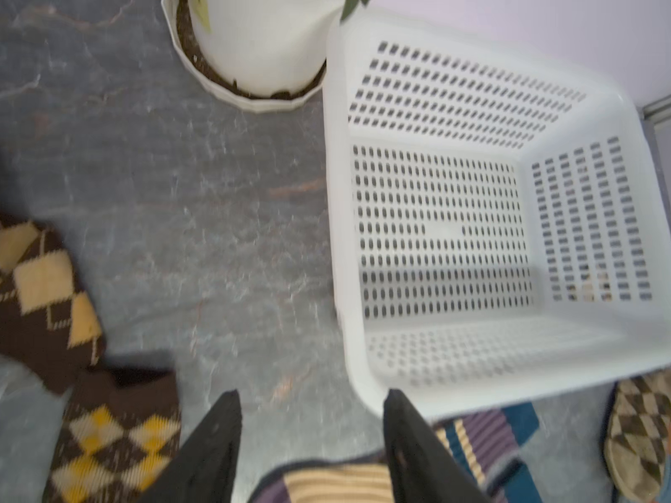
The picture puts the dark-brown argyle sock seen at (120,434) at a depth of 202 millimetres.
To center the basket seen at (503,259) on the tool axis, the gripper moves 236 millimetres to the right and 77 millimetres down.
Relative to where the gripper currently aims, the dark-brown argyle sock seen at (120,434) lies 133 millimetres to the left and 114 millimetres down.
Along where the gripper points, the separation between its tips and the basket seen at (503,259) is 236 millimetres.
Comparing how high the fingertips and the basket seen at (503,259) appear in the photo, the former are lower.
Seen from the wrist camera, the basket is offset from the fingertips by 236 millimetres to the right.
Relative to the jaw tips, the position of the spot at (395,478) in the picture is lower.
